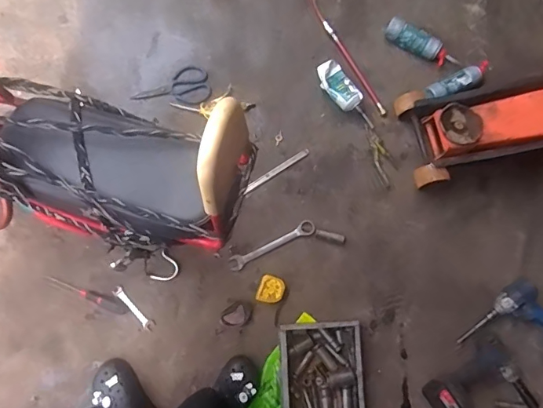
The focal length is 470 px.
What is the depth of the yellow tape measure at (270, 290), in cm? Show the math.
Opposite edges: (276, 276), (267, 303)
Real size parallel to the image plane: about 7.6 cm
Size in the image = sqrt((276 - 267)^2 + (303 - 276)^2) = 28 px
Distance = focal length * real size / size in the image = 470 * 7.6 / 28 = 127.6 cm
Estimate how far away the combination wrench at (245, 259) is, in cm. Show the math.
Opposite edges: (230, 265), (314, 225)
Real size parallel to the image plane: about 25.4 cm
Size in the image = sqrt((314 - 230)^2 + (265 - 225)^2) = 93 px
Distance = focal length * real size / size in the image = 470 * 25.4 / 93 = 128.4 cm
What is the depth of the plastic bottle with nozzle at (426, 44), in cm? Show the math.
Opposite edges: (385, 26), (460, 64)
Real size parallel to the image plane: about 25.0 cm
Size in the image = sqrt((460 - 385)^2 + (64 - 26)^2) = 84 px
Distance = focal length * real size / size in the image = 470 * 25.0 / 84 = 139.9 cm
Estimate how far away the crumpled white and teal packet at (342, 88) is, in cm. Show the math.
Opposite edges: (320, 64), (355, 108)
Real size parallel to the image plane: about 16.1 cm
Size in the image = sqrt((355 - 320)^2 + (108 - 64)^2) = 56 px
Distance = focal length * real size / size in the image = 470 * 16.1 / 56 = 135.1 cm
